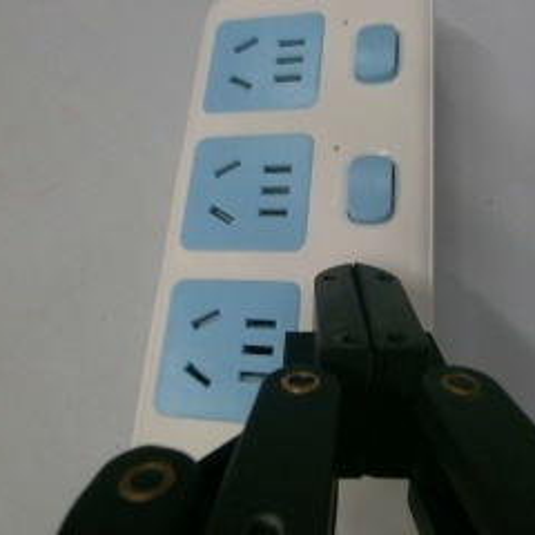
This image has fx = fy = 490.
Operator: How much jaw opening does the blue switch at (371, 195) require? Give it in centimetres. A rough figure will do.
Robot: Approx. 1 cm.
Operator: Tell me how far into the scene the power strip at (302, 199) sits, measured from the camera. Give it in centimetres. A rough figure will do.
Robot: Approx. 13 cm.
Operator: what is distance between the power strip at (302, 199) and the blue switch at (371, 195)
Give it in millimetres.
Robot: Approx. 18 mm.
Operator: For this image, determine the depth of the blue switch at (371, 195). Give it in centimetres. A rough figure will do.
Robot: Approx. 12 cm.
